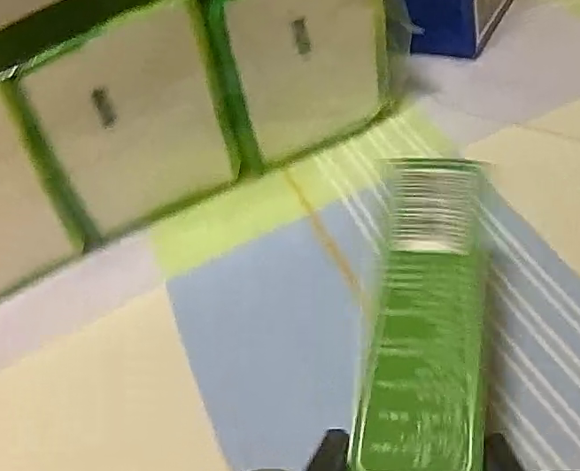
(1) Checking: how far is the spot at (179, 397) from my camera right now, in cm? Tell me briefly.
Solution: From the viewpoint of this photo, the spot at (179, 397) is 23.7 centimetres away.
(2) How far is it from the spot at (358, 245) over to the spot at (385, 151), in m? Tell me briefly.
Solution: As the crow flies, the spot at (358, 245) to the spot at (385, 151) is 0.064 metres.
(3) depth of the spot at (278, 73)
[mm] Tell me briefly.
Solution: The estimated depth of the spot at (278, 73) from the camera is 296 millimetres.
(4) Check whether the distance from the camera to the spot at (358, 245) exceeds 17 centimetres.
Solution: Yep.
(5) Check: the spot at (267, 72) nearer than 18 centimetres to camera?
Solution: Nope.
